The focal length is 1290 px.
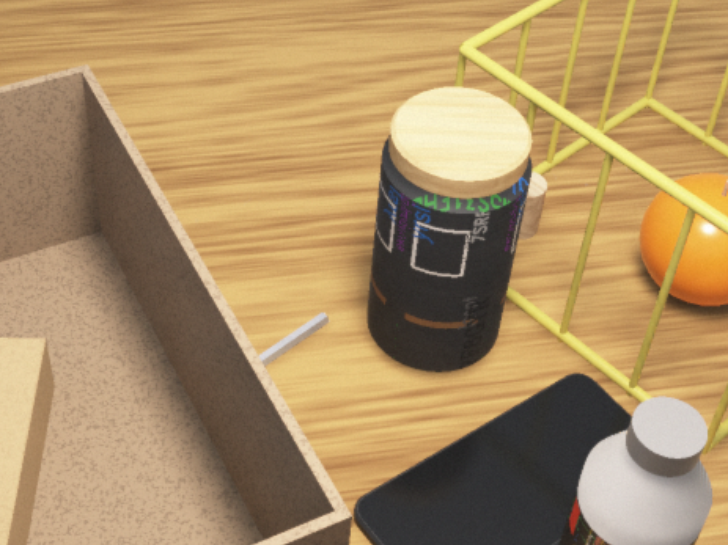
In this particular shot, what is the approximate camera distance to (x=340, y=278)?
738 millimetres

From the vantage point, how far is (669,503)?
521mm

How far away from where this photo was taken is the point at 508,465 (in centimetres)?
64.7

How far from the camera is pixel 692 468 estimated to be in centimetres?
51.7

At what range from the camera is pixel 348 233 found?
0.763 m

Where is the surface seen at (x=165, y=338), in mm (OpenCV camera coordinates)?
(-104, 35, 678)

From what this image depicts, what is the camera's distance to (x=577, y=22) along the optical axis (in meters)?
0.727

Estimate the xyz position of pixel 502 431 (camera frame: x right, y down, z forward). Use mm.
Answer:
(71, 81, 662)

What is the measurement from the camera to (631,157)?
0.605m

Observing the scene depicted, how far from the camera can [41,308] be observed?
706 millimetres

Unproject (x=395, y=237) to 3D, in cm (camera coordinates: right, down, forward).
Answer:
(1.5, -1.7, 63.2)

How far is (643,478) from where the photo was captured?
519 millimetres
